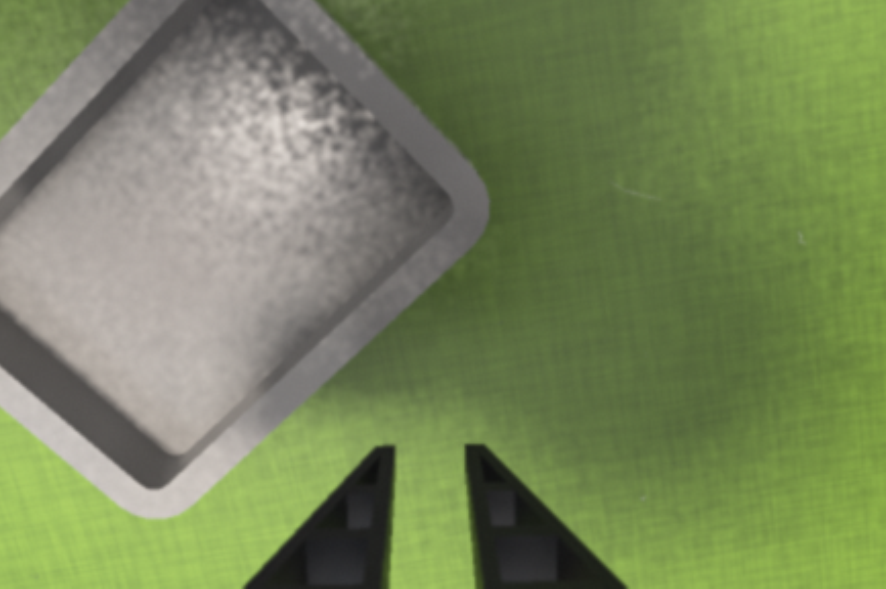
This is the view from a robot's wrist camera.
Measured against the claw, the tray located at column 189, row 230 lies left.
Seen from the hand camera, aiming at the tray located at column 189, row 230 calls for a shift up.
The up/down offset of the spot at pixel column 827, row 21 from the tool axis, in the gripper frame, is 7.5 centimeters up.
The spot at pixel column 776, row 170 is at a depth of 14.9 centimeters.
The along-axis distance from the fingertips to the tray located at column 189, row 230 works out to 3.2 centimeters.
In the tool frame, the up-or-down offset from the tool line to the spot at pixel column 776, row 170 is 4.5 centimeters up.
